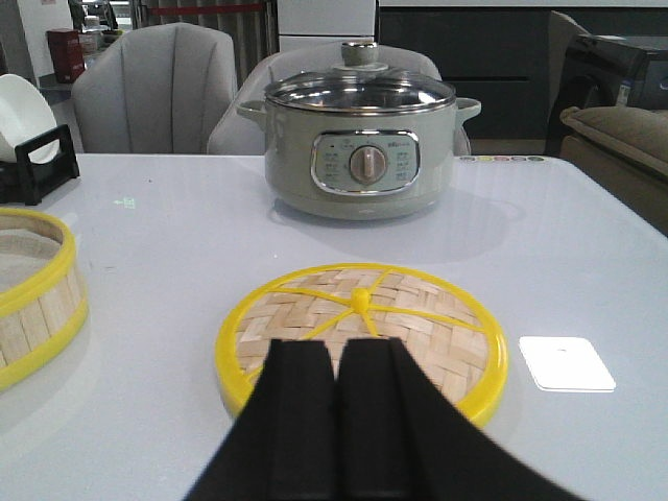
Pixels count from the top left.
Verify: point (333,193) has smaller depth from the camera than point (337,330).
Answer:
No.
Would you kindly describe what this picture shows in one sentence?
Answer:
A gripper reaches over a light-coloured table holding a round woven piece with a yellow rim, part of a matching basket, a white square and an electric pot with a dial, with grey chairs behind.
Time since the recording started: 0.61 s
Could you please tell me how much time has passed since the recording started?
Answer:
0.61 s
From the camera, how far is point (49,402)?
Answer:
35.8cm.
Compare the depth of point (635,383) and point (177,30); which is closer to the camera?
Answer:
Point (635,383).
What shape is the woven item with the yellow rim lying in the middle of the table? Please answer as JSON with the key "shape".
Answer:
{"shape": "round"}
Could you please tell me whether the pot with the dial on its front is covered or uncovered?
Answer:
The pot is covered.
